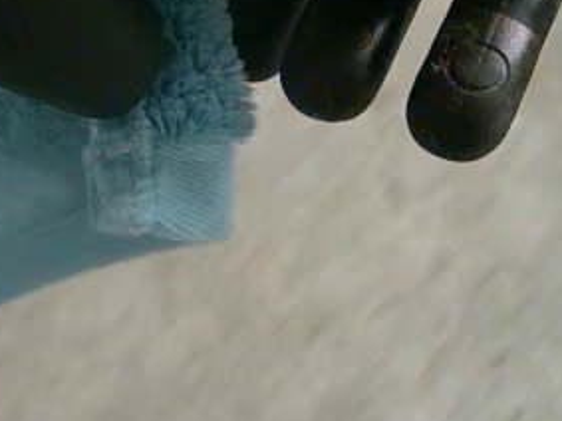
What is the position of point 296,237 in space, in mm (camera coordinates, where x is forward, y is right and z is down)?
(634, 12, 20)

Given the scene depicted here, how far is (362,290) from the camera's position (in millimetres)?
657

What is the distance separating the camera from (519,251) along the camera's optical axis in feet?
2.358

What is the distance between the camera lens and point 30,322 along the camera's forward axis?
1.809ft

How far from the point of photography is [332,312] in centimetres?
64.6

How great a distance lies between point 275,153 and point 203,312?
13.6 centimetres

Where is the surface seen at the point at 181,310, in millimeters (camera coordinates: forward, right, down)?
(594, -75, 75)

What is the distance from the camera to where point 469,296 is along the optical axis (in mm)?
699

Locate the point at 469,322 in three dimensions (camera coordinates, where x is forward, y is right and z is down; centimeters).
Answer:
(69.8, 16.1, 9.5)

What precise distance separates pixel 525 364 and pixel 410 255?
0.495 feet

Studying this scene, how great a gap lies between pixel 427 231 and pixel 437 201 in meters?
0.027

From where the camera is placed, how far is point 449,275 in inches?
27.18

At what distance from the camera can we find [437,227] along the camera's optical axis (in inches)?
27.01

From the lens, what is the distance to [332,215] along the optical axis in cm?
64.6

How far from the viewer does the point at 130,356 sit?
57.9 centimetres

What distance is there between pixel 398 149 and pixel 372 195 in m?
0.046

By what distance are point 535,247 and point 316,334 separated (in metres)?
0.226
